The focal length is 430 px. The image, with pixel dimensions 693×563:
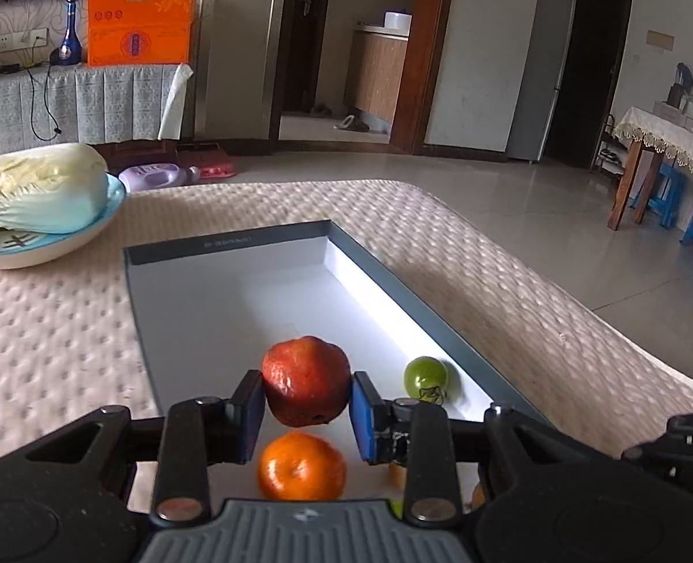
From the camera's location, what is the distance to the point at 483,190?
7.789 feet

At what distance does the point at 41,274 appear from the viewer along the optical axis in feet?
0.96

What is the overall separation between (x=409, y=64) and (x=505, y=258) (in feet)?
7.92

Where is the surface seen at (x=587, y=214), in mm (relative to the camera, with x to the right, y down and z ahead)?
(1577, -427, 2459)

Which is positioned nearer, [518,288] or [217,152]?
[518,288]

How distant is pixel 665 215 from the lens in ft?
8.71

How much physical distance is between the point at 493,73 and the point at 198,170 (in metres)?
2.07

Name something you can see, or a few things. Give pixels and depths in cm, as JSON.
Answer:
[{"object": "cabbage", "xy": [26, 187], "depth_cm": 29.3}, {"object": "green fruit", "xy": [425, 377], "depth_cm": 24.5}, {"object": "red fruit", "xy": [305, 380], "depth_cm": 14.1}, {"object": "pale blue plate", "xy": [20, 254], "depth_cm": 27.0}, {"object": "dark-rimmed box", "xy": [226, 242], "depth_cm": 31.7}]

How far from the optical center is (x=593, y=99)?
3.39 metres

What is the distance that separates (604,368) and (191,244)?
1.157 ft

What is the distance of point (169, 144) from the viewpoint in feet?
5.11

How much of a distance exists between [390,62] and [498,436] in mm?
3188

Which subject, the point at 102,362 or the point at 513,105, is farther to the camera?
the point at 513,105

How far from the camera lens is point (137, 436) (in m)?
0.09

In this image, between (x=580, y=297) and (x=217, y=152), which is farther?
(x=217, y=152)

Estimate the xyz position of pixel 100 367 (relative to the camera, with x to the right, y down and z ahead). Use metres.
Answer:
(-0.152, 0.054, 0.232)

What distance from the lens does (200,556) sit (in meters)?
0.05

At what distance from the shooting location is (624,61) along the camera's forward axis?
3.12 meters
